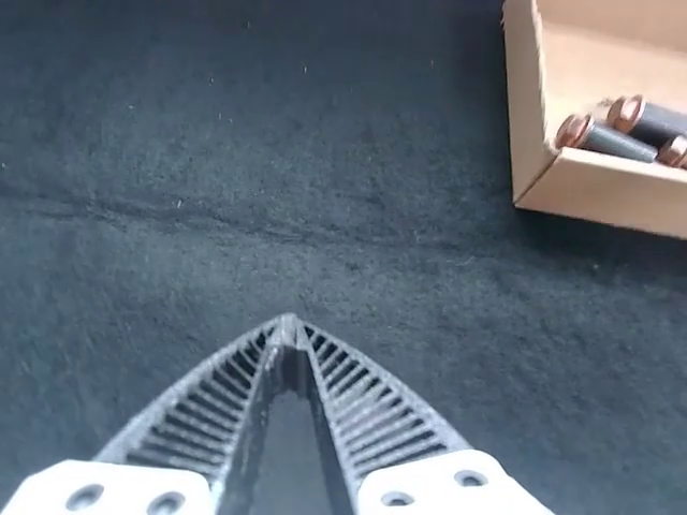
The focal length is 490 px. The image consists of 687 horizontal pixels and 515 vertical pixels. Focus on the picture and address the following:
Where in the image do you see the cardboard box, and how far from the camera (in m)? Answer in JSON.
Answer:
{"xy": [526, 138], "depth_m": 0.229}

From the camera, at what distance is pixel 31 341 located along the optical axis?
16.5 cm

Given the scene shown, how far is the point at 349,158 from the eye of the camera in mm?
225

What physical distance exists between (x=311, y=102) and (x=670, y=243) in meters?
0.186

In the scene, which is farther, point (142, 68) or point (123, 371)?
point (142, 68)

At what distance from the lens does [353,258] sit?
0.655 ft

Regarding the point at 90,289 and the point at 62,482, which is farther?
the point at 90,289

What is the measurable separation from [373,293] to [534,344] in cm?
6.8

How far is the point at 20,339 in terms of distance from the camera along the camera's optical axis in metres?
0.165

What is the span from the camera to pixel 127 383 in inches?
6.44

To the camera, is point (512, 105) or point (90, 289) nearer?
point (90, 289)

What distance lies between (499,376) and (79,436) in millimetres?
147

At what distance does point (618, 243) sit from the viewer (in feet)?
0.753

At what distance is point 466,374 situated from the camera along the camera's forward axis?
18.4 cm

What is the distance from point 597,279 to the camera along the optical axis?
0.712 ft

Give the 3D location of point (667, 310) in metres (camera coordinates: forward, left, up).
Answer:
(0.216, -0.147, -0.027)

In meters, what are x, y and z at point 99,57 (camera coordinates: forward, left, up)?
(0.231, 0.111, 0.090)

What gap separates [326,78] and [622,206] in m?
0.152
